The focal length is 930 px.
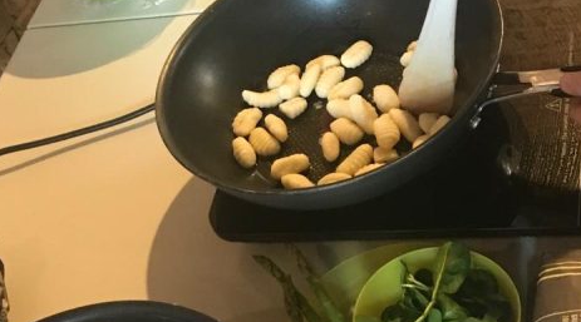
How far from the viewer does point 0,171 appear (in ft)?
3.18

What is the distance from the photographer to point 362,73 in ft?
2.87

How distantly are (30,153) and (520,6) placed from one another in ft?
1.70

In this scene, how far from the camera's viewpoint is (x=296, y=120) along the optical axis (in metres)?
0.85

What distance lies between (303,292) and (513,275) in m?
0.16

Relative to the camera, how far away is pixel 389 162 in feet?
2.34

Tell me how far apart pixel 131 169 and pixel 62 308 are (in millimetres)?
163

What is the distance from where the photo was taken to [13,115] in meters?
1.03

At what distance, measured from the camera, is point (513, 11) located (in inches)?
34.9

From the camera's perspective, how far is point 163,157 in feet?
2.98

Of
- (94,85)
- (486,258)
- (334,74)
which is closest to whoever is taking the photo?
(486,258)

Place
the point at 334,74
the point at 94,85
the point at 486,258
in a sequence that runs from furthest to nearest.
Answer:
the point at 94,85
the point at 334,74
the point at 486,258

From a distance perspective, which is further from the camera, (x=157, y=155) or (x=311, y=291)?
(x=157, y=155)

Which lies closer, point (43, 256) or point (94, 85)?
point (43, 256)

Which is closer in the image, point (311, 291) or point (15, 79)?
point (311, 291)

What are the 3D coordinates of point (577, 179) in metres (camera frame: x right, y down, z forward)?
(0.22, 0.01, 0.73)

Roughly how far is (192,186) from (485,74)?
0.97ft

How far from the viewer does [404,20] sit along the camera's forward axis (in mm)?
882

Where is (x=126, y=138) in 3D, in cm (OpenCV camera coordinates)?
(-17, -2, 94)

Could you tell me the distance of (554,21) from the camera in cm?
86

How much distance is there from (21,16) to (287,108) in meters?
0.88

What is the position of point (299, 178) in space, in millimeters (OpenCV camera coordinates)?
(7, 15, 772)

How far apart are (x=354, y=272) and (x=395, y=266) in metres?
0.05
